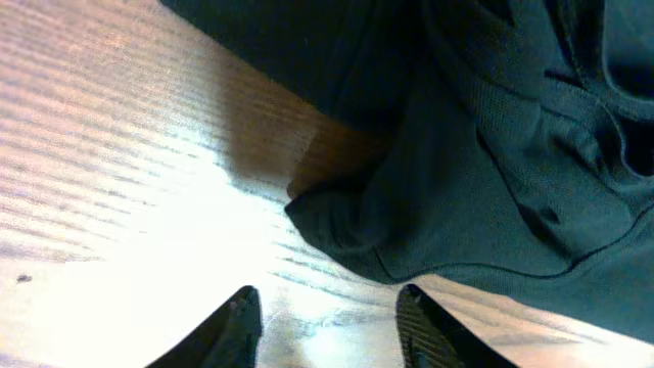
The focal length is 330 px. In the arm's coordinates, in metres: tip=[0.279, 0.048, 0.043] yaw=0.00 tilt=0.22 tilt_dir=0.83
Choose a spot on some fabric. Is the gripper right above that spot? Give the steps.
Fabric: at (503, 203)
Going straight down, the gripper lands at: (310, 235)
Error right in the picture: about 0.078 m
Error up in the picture: about 0.014 m
Picture right, in the arm's axes = (cos(yaw), sin(yaw)) = (cos(0.00), sin(0.00)) = (1.000, 0.000)
Picture up, in the arm's axes = (-sin(yaw), cos(yaw)) = (0.000, 1.000)
Move = error right * picture right + error up * picture up = 0.078 * (1.000, 0.000) + 0.014 * (0.000, 1.000) = (0.078, 0.014) m
Goal = tip + move = (0.279, 0.048) + (0.078, 0.014) = (0.357, 0.062) m
Length of the move = sqrt(0.078^2 + 0.014^2) = 0.079 m
Lined up (within 0.02 m)? 0.079 >= 0.02, so no
